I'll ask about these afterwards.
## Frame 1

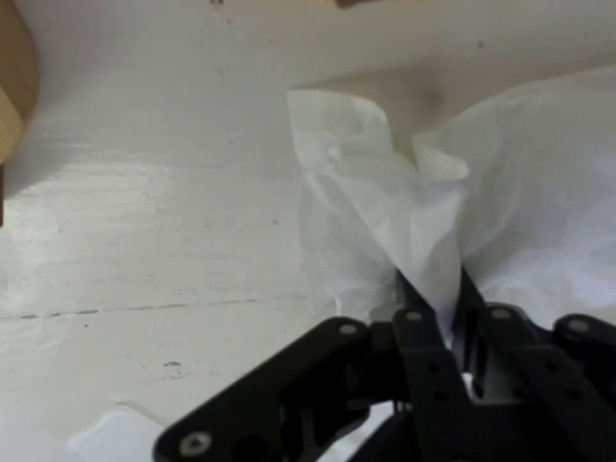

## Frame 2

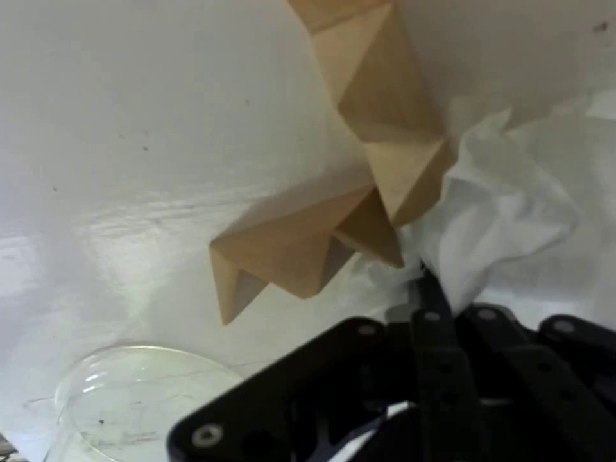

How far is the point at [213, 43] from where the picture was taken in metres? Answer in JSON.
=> {"result_m": 0.133}
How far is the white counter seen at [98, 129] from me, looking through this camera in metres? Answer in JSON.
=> {"result_m": 0.150}
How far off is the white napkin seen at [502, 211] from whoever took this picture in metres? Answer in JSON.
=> {"result_m": 0.139}
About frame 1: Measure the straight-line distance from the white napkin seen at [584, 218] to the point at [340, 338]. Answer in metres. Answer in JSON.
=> {"result_m": 0.097}
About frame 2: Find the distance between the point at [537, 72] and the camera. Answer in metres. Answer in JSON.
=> {"result_m": 0.129}
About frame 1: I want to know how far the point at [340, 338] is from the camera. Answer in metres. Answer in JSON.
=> {"result_m": 0.114}
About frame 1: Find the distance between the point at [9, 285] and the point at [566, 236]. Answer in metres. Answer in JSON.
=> {"result_m": 0.194}
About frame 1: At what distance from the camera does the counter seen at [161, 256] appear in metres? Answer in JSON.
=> {"result_m": 0.168}
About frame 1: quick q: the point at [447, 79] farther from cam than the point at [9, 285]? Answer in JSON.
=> {"result": false}
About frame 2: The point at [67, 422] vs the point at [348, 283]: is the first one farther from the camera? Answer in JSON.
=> {"result": true}
